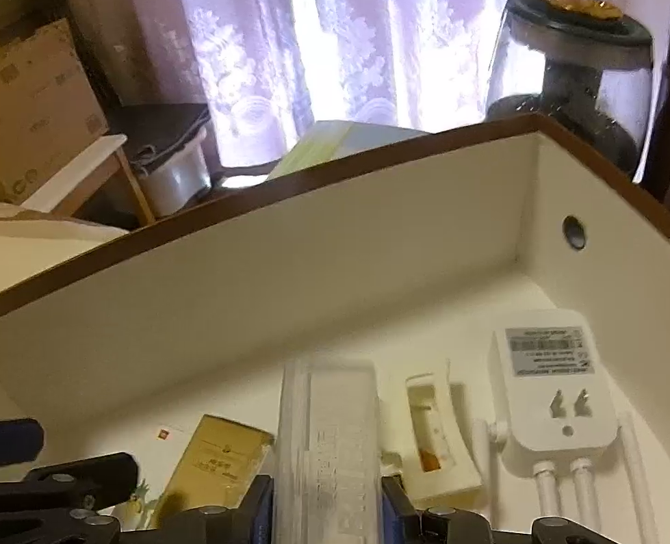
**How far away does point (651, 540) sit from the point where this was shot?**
Its depth is about 19.1 centimeters.

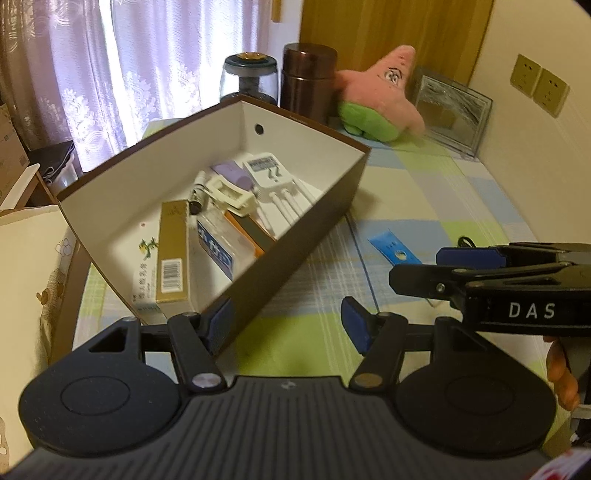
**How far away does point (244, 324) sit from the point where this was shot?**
Its depth is about 28.6 centimeters.

